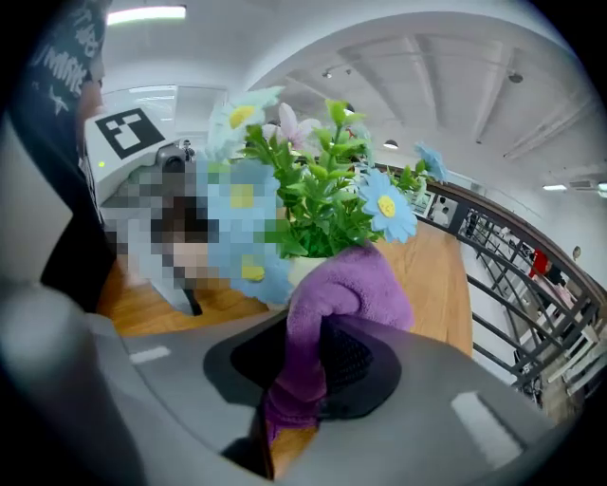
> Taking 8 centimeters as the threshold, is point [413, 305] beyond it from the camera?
yep
